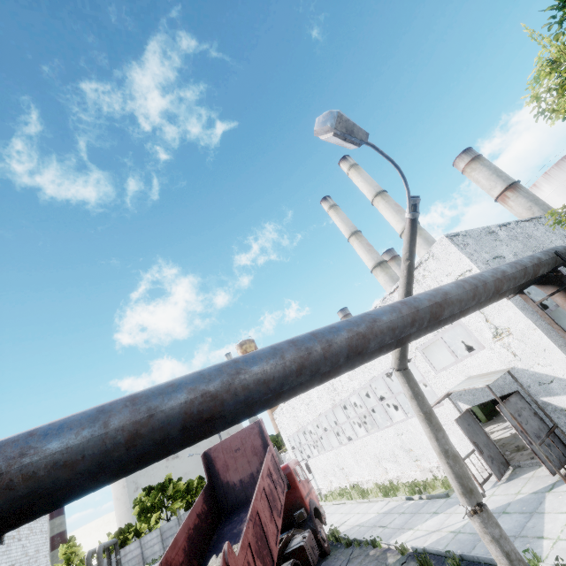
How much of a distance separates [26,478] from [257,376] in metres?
2.06

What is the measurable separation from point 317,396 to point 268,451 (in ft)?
35.7

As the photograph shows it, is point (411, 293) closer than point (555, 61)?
Yes

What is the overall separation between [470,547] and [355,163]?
40.3 metres

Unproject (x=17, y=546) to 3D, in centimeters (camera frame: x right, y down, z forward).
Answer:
(-2323, 2307, 2473)

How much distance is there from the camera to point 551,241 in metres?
13.6

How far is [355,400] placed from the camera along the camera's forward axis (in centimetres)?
3412

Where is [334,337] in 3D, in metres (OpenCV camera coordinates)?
(0.70, 0.74, 3.86)

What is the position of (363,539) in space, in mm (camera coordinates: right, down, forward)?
(3152, 9973, 11023)

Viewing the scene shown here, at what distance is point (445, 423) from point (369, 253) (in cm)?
2949

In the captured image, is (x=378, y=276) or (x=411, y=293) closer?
(x=411, y=293)

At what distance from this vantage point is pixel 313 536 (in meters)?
10.8

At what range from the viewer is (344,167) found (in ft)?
132

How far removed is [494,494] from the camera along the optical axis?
9500mm

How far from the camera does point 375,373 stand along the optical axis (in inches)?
620

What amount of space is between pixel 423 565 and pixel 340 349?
8691 millimetres

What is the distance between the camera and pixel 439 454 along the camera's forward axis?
20.8ft

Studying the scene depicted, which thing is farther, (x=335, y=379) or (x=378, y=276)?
(x=378, y=276)

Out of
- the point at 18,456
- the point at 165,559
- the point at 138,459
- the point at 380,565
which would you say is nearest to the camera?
the point at 18,456

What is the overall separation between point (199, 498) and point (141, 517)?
170 feet

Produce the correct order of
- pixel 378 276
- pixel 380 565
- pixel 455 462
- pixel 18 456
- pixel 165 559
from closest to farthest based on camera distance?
pixel 18 456, pixel 455 462, pixel 165 559, pixel 380 565, pixel 378 276

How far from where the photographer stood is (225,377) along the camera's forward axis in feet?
10.2

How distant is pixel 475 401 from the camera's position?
11.2 metres
